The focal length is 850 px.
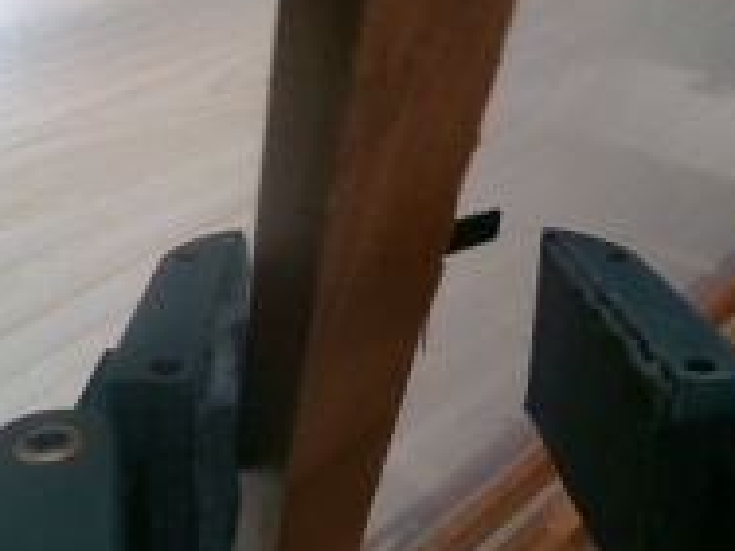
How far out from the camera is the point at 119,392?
70 millimetres

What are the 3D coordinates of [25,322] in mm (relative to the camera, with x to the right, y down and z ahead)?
(-92, 13, 221)

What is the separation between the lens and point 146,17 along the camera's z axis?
31.2 cm

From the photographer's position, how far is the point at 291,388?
7.1cm

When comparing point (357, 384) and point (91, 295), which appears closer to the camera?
point (357, 384)

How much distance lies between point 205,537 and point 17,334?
6.36 inches

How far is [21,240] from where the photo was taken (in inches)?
9.28

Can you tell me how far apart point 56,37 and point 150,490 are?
10.07 inches

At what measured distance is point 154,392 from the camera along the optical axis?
70mm

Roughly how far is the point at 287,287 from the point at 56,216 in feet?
0.654

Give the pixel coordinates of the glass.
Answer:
(690, 13)

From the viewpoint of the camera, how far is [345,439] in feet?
0.260

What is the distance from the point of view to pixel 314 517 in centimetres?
8.6

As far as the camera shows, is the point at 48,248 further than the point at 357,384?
Yes

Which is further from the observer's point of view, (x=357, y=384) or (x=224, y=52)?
(x=224, y=52)

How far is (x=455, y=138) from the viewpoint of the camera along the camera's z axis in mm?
61

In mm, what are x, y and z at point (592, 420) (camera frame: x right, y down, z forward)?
(22, 14, 85)

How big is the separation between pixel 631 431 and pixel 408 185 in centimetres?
3.2
